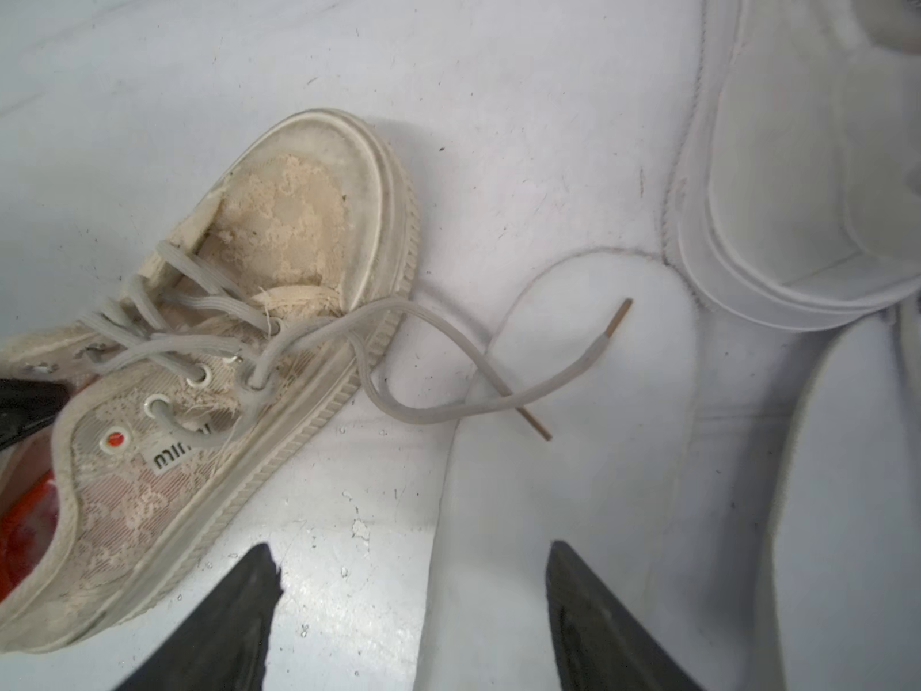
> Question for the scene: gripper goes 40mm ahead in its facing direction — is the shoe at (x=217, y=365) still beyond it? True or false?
true
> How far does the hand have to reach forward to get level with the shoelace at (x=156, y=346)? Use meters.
The shoelace at (x=156, y=346): 0.060m.
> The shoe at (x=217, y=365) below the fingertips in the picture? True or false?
False.
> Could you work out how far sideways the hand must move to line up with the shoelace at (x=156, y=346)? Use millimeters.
For the shoelace at (x=156, y=346): 91mm left.
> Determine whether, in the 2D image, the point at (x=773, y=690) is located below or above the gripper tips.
In the 2D image, the point at (x=773, y=690) is below the gripper tips.
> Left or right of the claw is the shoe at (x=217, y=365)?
For the shoe at (x=217, y=365), it's left.
